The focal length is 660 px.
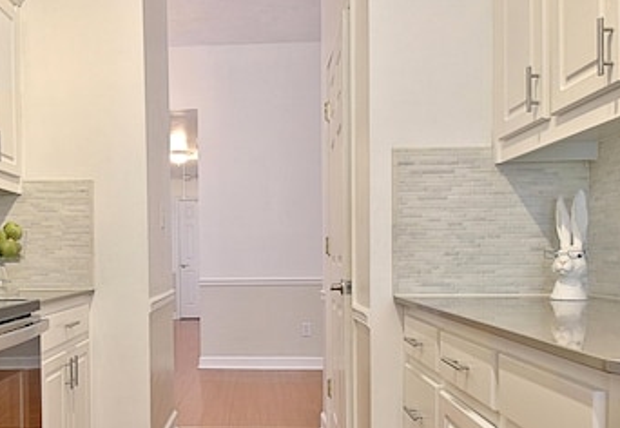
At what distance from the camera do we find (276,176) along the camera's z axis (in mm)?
6109

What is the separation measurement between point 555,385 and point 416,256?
3.80ft

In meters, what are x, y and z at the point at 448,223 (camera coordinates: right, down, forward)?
(0.46, 0.04, 2.35)

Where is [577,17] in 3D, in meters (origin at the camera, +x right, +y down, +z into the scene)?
(0.67, -0.49, 1.84)

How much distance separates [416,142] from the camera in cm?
237

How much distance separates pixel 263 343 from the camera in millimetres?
6005

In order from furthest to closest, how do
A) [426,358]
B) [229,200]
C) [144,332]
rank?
[229,200] → [144,332] → [426,358]

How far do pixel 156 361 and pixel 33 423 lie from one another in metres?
1.11

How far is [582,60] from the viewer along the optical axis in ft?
5.92

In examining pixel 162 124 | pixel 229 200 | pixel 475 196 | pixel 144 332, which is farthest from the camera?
pixel 229 200

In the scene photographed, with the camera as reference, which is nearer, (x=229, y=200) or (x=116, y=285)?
(x=116, y=285)

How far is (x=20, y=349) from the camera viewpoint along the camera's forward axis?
1.93 m

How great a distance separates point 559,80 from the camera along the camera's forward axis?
1931 millimetres

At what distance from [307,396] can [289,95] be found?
2.81m

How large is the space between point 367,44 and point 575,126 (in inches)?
31.9

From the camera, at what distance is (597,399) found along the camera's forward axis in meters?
1.04

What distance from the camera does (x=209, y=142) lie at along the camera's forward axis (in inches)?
240

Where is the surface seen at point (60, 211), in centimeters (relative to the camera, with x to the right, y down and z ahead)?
(-115, -2, 292)

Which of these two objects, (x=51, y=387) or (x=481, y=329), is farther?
(x=51, y=387)

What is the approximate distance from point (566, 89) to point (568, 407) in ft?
3.36

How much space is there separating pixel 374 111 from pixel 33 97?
162 cm

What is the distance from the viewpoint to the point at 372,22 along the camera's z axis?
7.77 feet

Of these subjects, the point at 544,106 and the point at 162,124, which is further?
the point at 162,124
